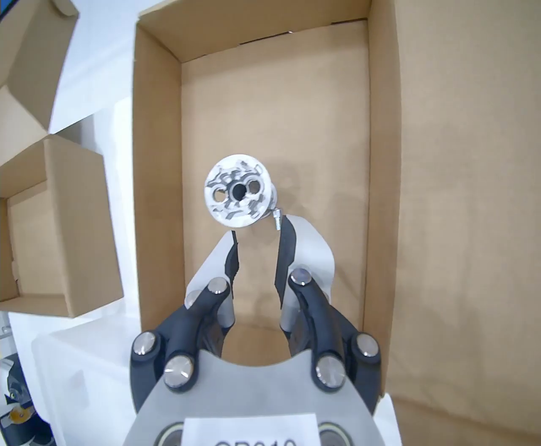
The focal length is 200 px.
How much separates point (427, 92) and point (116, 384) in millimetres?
507

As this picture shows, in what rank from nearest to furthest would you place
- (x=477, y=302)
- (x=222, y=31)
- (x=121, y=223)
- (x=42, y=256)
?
(x=477, y=302), (x=222, y=31), (x=121, y=223), (x=42, y=256)

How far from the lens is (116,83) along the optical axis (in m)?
0.260

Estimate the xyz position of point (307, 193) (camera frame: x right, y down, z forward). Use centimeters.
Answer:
(4.3, -2.6, 20.5)

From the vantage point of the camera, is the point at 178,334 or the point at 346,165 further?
the point at 346,165

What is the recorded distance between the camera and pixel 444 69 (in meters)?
0.107

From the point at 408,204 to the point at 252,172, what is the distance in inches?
4.15

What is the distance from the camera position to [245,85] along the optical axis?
0.216 meters

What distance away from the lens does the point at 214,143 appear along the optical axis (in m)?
0.226

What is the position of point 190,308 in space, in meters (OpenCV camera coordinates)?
(-0.028, 0.034, 0.077)

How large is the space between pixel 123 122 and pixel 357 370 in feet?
1.130

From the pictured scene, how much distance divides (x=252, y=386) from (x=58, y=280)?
456 millimetres

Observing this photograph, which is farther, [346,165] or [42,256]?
[42,256]

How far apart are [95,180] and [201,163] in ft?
0.490

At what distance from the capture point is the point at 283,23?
0.178m

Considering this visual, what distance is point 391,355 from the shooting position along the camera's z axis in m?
0.131

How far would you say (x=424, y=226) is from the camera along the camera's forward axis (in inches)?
4.55

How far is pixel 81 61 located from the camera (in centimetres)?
27.5

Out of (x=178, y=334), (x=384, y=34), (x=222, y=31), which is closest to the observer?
(x=178, y=334)

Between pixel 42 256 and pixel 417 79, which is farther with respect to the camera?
pixel 42 256

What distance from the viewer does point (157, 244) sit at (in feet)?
0.673

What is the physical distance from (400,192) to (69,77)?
46.2 cm

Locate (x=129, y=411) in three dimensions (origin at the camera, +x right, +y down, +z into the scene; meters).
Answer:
(-0.213, 0.301, 0.300)
